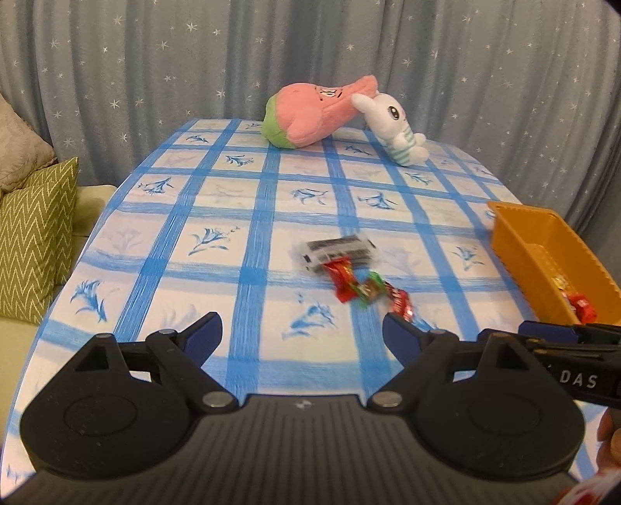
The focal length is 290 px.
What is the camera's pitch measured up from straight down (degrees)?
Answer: 48
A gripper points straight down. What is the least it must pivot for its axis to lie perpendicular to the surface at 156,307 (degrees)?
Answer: 0
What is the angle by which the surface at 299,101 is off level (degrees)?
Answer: 33
